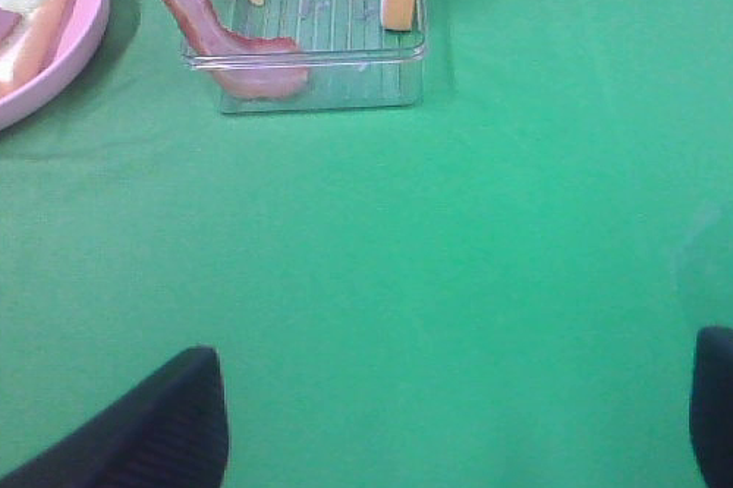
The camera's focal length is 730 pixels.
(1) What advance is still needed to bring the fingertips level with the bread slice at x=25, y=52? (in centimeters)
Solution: 34.4 cm
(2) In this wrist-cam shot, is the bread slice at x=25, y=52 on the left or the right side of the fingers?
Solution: left
